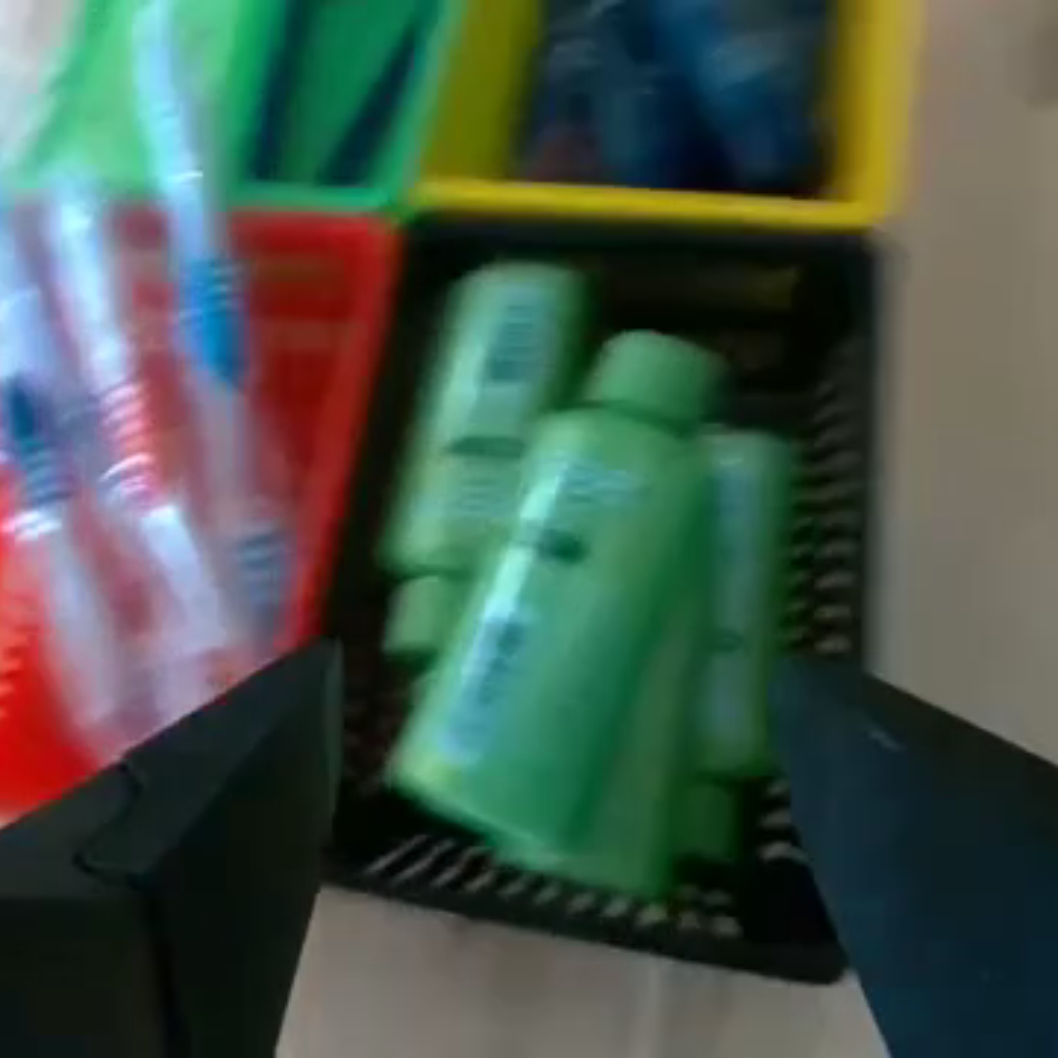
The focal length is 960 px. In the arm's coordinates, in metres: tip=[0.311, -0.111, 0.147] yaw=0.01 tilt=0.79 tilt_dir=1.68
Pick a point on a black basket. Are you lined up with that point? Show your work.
Black basket: pixel (765, 295)
Spot straight below the gripper: (565, 818)
Error right in the picture ≈ 0.055 m
Error up in the picture ≈ 0.123 m
Picture right, in the arm's axes = (cos(yaw), sin(yaw)) = (cos(0.01), sin(0.01)) = (1.000, 0.010)
Picture up, in the arm's axes = (-sin(yaw), cos(yaw)) = (-0.010, 1.000)
Move = error right × picture right + error up × picture up = 0.055 × (1.000, 0.010) + 0.123 × (-0.010, 1.000) = (0.054, 0.124) m
Target = tip + move = (0.311, -0.111) + (0.054, 0.124) = (0.365, 0.013) m
Length of the move = √(0.054² + 0.124²) = 0.135 m
Lined up (within 0.02 m)? 0.135 ≥ 0.02, so no
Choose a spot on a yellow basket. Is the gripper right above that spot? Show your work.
Yellow basket: pixel (465, 186)
Spot straight below the gripper: (565, 818)
Error right in the picture ≈ -0.017 m
Error up in the picture ≈ 0.154 m
Picture right, in the arm's axes = (cos(yaw), sin(yaw)) = (cos(0.01), sin(0.01)) = (1.000, 0.010)
Picture up, in the arm's axes = (-sin(yaw), cos(yaw)) = (-0.010, 1.000)
Move = error right × picture right + error up × picture up = -0.017 × (1.000, 0.010) + 0.154 × (-0.010, 1.000) = (-0.019, 0.154) m
Target = tip + move = (0.311, -0.111) + (-0.019, 0.154) = (0.292, 0.043) m
Length of the move = √((-0.019)² + 0.154²) = 0.155 m
Lined up (within 0.02 m)? 0.155 ≥ 0.02, so no
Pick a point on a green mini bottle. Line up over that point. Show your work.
Green mini bottle: pixel (515, 724)
Spot straight below the gripper: (565, 818)
Error right in the picture ≈ -0.009 m
Error up in the picture ≈ 0.016 m
Picture right, in the arm's axes = (cos(yaw), sin(yaw)) = (cos(0.01), sin(0.01)) = (1.000, 0.010)
Picture up, in the arm's axes = (-sin(yaw), cos(yaw)) = (-0.010, 1.000)
Move = error right × picture right + error up × picture up = -0.009 × (1.000, 0.010) + 0.016 × (-0.010, 1.000) = (-0.009, 0.016) m
Target = tip + move = (0.311, -0.111) + (-0.009, 0.016) = (0.302, -0.095) m
Length of the move = √((-0.009)² + 0.016²) = 0.018 m
Lined up before moving (within 0.02 m)? 0.018 < 0.02, so yes
